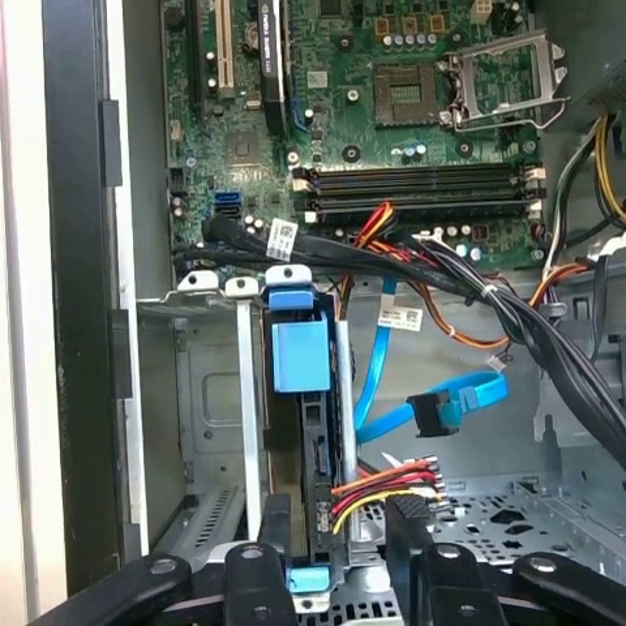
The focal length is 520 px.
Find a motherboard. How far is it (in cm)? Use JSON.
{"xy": [314, 111], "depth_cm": 33.9}
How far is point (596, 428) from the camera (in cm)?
22.7
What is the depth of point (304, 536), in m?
0.197
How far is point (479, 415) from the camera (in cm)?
35.2
